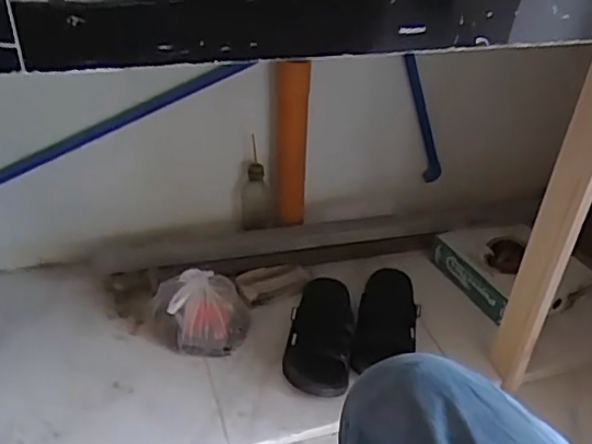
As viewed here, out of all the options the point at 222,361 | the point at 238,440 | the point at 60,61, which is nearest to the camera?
the point at 60,61

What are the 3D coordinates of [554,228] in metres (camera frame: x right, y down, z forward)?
(0.349, 0.008, 0.825)

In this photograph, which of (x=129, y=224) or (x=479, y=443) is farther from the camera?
(x=129, y=224)

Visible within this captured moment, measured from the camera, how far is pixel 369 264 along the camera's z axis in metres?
1.191

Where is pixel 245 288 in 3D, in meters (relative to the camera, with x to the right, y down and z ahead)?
(-0.089, 0.117, 1.103)

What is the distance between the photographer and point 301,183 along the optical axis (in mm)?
1195

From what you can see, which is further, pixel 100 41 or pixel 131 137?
pixel 131 137

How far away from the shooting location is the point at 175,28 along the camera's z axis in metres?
0.421

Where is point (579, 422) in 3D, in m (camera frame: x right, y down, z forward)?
(0.449, 0.318, 0.965)

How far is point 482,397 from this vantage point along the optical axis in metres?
0.481

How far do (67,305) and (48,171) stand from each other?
9.35 inches

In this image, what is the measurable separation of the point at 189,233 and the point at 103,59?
0.728 metres

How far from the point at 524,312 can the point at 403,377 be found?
487mm

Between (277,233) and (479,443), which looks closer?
(479,443)

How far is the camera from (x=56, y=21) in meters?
0.401

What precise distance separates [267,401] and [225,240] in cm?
30.6

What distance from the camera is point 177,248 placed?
1.102m

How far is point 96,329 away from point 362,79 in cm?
59.6

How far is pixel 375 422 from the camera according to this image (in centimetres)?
48.5

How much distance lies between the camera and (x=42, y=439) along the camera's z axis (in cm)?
88.9

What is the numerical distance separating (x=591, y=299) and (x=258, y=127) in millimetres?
677

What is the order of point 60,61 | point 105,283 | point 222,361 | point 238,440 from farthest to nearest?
point 105,283, point 222,361, point 238,440, point 60,61

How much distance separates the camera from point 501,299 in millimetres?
1056
